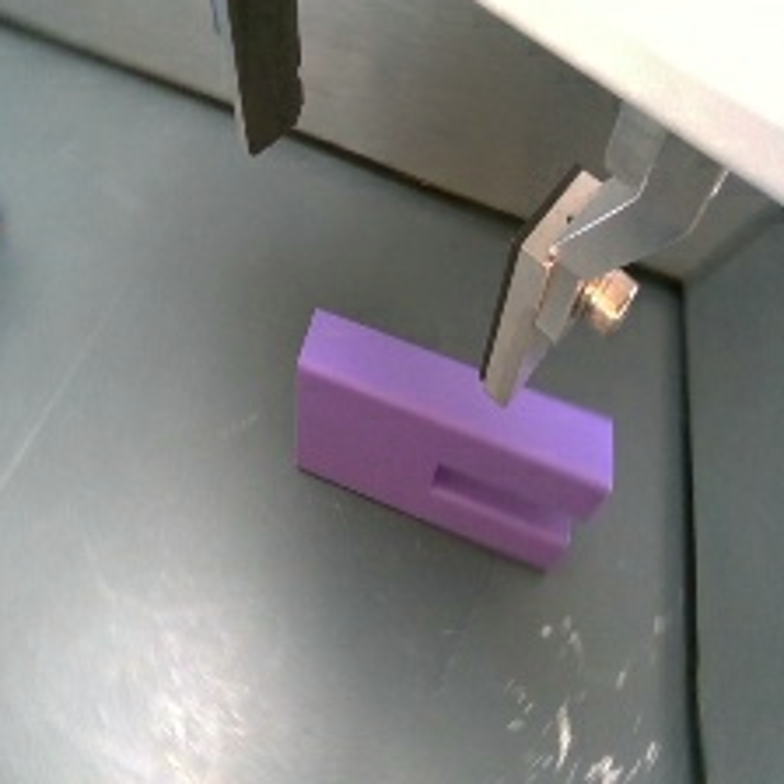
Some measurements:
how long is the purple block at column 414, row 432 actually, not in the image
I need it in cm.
9.8
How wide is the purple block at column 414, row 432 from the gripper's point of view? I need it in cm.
5.2
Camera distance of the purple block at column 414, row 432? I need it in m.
0.174
